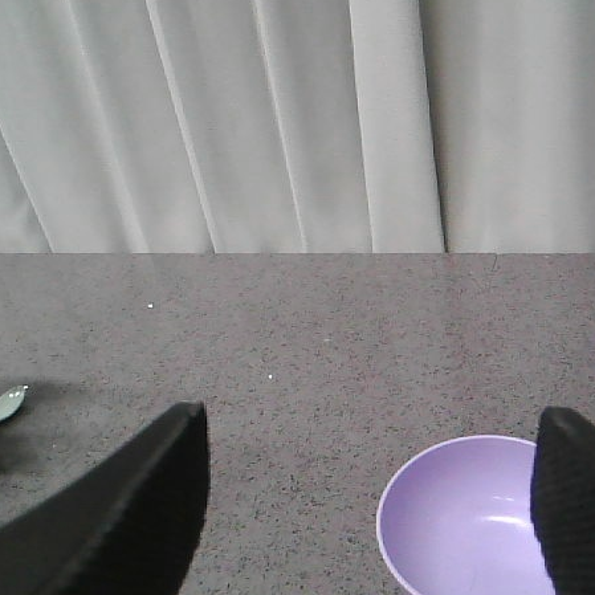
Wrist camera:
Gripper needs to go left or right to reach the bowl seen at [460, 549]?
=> Right
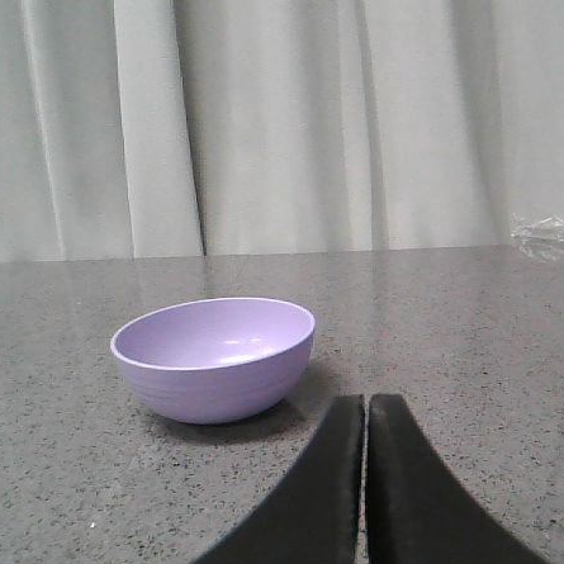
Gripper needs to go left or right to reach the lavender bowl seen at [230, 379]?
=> Left
